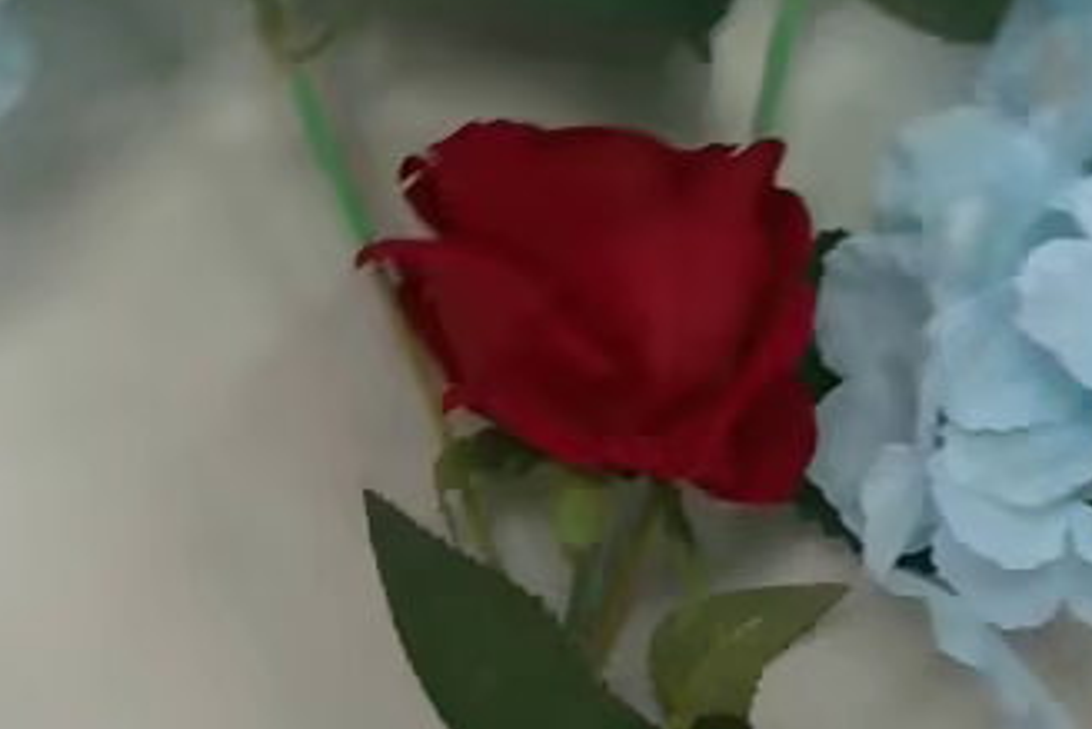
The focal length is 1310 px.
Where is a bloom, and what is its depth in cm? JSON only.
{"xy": [567, 294], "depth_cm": 21.4}
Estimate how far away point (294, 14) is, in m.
0.281
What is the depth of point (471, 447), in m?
0.252
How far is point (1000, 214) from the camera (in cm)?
25.6
